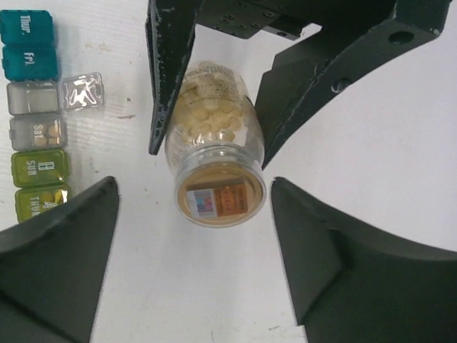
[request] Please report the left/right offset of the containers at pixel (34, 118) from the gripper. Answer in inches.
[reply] 5.2 in left
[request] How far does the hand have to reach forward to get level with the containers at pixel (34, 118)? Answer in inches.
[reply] approx. 4.1 in
